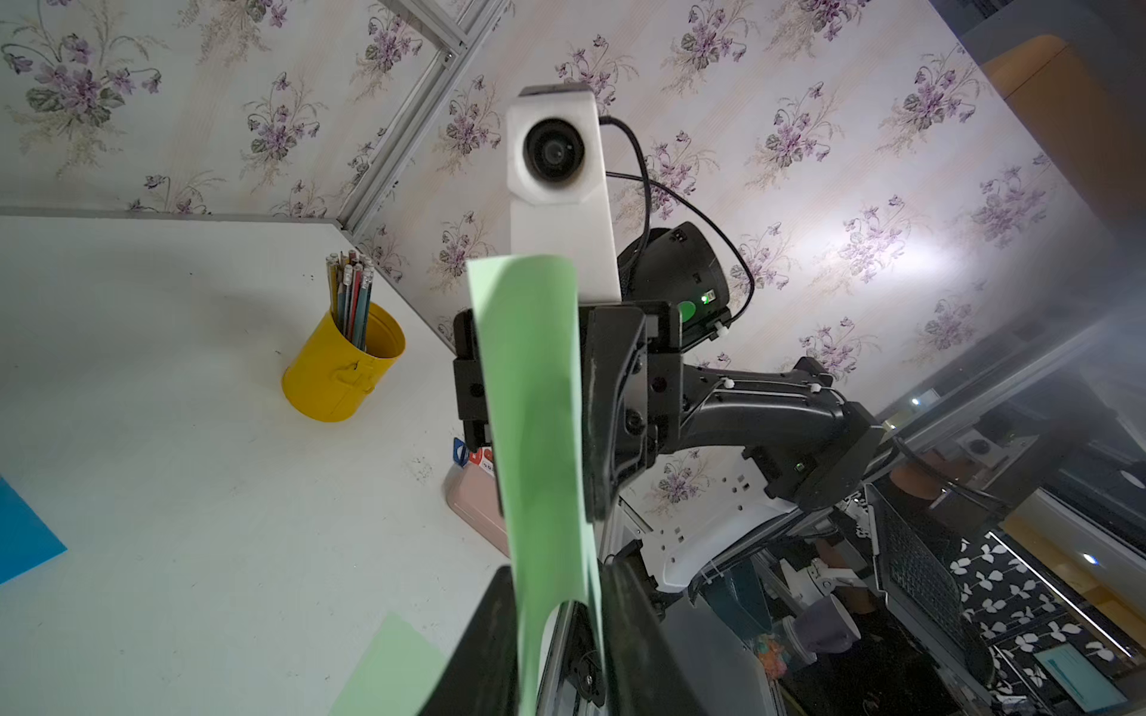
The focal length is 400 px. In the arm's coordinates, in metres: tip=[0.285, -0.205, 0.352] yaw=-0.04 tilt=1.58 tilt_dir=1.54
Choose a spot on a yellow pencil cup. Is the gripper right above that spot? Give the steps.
Yellow pencil cup: at (332, 376)
Spot straight below the gripper: below the picture
Offset right in the picture: about -0.106 m
Offset up in the picture: about 0.331 m
Picture right, in the arm's axes = (cos(yaw), sin(yaw)) = (cos(-0.04), sin(-0.04)) = (0.999, -0.040)
Picture up, in the arm's axes = (-sin(yaw), cos(yaw)) = (0.040, 0.999)
Move = offset right * picture right + offset up * picture up = -0.106 * (0.999, -0.040) + 0.331 * (0.040, 0.999) = (-0.093, 0.335) m
New position = tip + move = (0.285, -0.205) + (-0.093, 0.335) = (0.192, 0.130) m
Distance to move = sqrt((-0.093)^2 + 0.335^2) = 0.348 m
Lined up (within 0.02 m)? 0.348 >= 0.02, so no
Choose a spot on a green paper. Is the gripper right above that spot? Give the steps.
Green paper: at (400, 669)
Spot straight below the gripper: below the picture
Offset right in the picture: about 0.105 m
Offset up in the picture: about 0.151 m
Picture right, in the arm's axes = (cos(yaw), sin(yaw)) = (cos(-0.04), sin(-0.04)) = (0.999, -0.040)
Picture up, in the arm's axes = (-sin(yaw), cos(yaw)) = (0.040, 0.999)
Move = offset right * picture right + offset up * picture up = 0.105 * (0.999, -0.040) + 0.151 * (0.040, 0.999) = (0.111, 0.147) m
New position = tip + move = (0.285, -0.205) + (0.111, 0.147) = (0.396, -0.058) m
Distance to move = sqrt(0.111^2 + 0.147^2) = 0.184 m
Lined up (within 0.02 m)? 0.184 >= 0.02, so no
